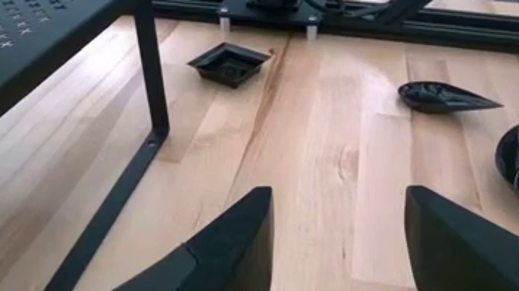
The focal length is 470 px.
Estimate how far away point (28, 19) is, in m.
0.249
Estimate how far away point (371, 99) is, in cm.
46.3
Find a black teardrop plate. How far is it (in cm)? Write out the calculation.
Position in the image: (431, 96)
Endpoints: (400, 97), (481, 97)
Size in pixels = 481 - 400 = 81 px
True size: about 7.5 cm
Distance = focal length * true size / size in pixels = 470 * 7.5 / 81 = 43.5 cm
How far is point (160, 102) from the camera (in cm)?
38.2
